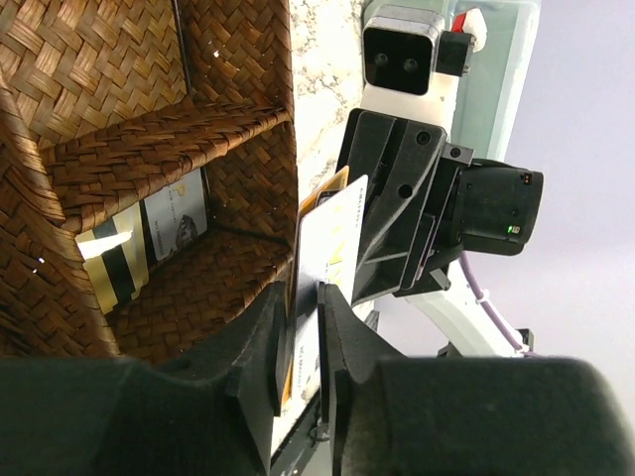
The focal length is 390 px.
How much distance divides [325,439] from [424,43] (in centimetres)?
76.5

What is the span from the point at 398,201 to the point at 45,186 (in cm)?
15.7

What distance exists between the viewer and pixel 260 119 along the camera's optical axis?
8.40 inches

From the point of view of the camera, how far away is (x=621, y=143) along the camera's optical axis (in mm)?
743

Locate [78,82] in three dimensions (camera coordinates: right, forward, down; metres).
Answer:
(-0.117, 0.186, -0.078)

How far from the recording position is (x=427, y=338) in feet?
3.341

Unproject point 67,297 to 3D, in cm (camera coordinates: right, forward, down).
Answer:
(-8.7, 13.2, 1.9)

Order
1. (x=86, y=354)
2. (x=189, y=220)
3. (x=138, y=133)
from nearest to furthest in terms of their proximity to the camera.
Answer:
(x=86, y=354), (x=138, y=133), (x=189, y=220)

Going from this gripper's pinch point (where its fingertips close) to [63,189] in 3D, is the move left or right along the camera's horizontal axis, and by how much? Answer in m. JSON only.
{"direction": "left", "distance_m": 0.089}

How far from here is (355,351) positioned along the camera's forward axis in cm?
8.1

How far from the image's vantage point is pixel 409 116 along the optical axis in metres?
0.243

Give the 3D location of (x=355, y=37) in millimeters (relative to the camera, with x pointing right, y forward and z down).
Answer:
(46, 515, -274)

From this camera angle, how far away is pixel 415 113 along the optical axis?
0.241 m

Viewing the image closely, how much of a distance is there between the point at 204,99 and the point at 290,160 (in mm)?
70

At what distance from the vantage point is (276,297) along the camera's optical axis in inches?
4.85

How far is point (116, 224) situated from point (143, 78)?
0.085 metres

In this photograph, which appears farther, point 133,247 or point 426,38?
point 133,247

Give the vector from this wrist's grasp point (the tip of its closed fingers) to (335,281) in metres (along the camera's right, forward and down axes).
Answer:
(0.013, 0.013, -0.003)

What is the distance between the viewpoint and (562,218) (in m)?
0.819

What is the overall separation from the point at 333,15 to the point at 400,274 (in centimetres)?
34.2

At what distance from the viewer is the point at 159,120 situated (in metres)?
0.215

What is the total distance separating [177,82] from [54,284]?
0.160 meters

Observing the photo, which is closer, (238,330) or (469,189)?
(238,330)

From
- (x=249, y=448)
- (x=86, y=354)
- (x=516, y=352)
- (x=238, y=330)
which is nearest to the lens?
(x=249, y=448)

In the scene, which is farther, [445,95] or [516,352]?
[516,352]

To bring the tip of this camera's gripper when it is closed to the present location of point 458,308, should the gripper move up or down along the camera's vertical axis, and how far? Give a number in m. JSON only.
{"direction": "down", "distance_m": 0.047}

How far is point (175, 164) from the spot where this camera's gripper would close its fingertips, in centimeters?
7.4
